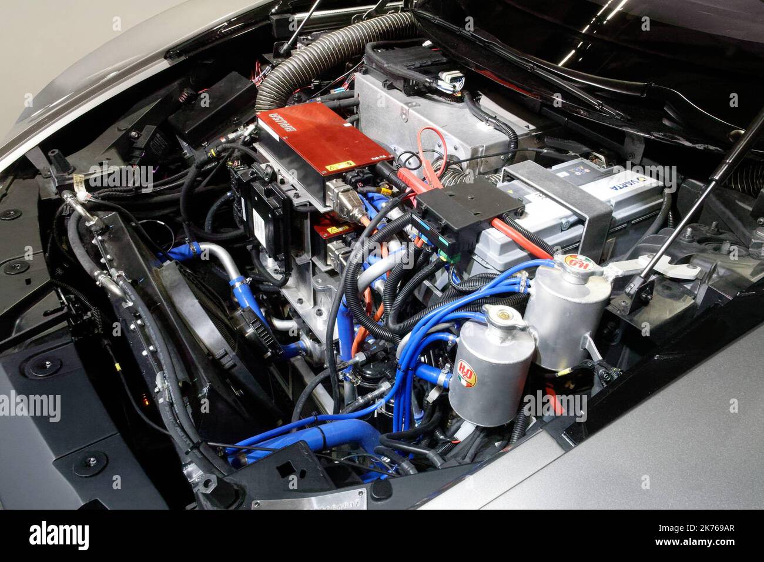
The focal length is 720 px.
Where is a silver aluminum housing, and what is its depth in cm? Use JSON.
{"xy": [436, 113], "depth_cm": 171.2}
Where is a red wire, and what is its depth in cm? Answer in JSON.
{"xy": [519, 239], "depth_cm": 135.4}
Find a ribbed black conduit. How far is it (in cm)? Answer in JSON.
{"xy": [329, 55], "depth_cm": 202.9}
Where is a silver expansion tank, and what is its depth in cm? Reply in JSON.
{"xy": [491, 367], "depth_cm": 119.7}
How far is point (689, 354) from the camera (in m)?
1.189
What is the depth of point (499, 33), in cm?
162.0
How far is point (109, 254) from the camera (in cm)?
164.8
